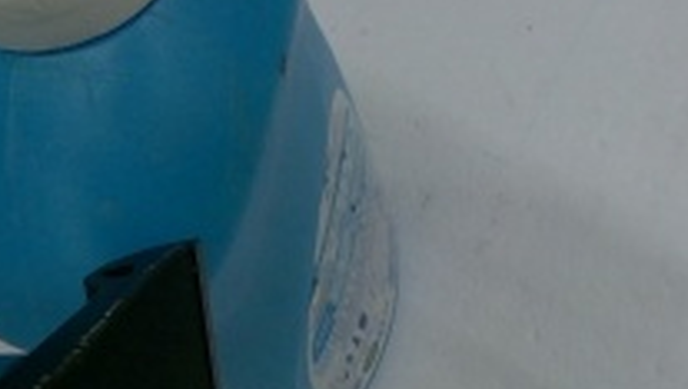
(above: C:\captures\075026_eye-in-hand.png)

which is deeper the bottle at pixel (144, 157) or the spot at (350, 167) The spot at (350, 167).
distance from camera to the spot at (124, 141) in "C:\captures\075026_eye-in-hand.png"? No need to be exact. 102 mm.
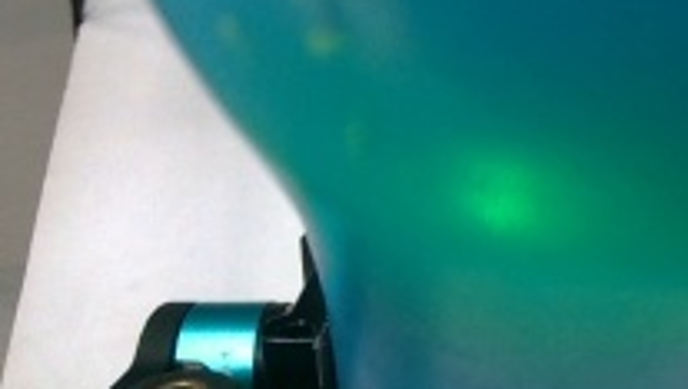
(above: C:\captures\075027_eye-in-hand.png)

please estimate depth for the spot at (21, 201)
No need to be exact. 1243 mm.
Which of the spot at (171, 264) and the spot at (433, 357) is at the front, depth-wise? The spot at (433, 357).
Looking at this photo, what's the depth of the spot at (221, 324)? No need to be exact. 87 mm.
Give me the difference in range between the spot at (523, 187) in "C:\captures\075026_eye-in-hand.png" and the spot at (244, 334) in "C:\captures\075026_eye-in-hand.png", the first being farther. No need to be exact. 119 mm.
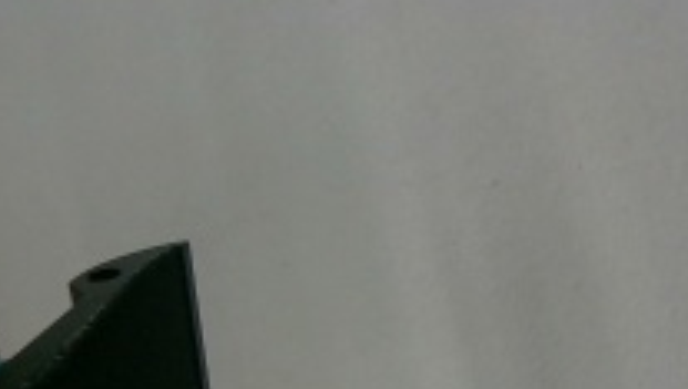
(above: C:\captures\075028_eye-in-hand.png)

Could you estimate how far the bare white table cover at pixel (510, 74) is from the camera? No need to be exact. 228 mm.
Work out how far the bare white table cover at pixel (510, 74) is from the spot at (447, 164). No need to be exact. 35 mm.
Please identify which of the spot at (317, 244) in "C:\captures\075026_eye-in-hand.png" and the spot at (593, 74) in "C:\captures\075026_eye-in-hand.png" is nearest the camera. The spot at (317, 244) in "C:\captures\075026_eye-in-hand.png".
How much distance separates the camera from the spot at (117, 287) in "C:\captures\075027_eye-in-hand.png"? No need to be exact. 270 mm.
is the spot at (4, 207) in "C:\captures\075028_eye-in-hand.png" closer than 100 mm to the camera No.
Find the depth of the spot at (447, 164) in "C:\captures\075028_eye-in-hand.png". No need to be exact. 228 mm.
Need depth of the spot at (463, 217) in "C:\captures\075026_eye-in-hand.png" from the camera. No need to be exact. 265 mm.
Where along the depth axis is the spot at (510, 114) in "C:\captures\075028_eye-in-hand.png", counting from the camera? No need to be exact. 226 mm.
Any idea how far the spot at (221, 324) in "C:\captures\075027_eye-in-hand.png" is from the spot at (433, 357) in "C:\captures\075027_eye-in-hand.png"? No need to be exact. 33 mm.
